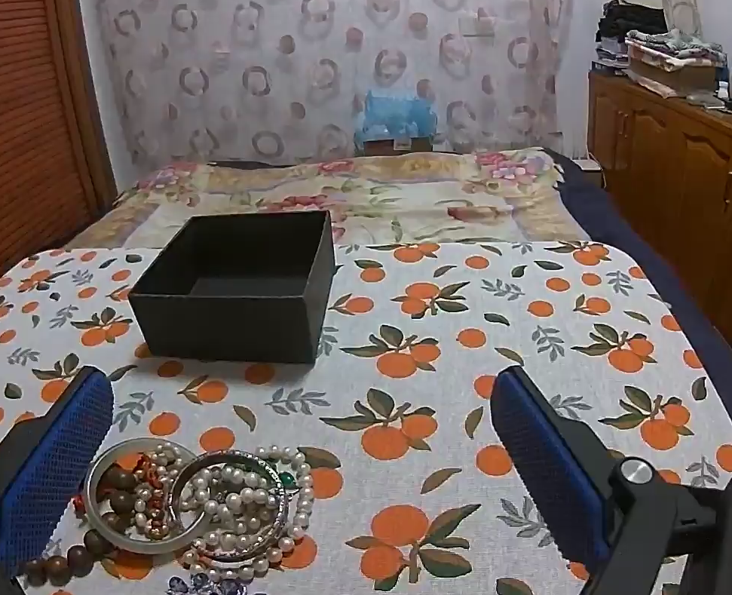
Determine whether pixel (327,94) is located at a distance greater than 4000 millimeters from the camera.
no
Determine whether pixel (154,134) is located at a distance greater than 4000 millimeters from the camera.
no
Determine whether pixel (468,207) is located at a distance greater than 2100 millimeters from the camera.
no
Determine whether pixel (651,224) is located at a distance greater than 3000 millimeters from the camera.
no
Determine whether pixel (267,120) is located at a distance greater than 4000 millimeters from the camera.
no
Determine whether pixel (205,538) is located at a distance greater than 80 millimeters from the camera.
yes
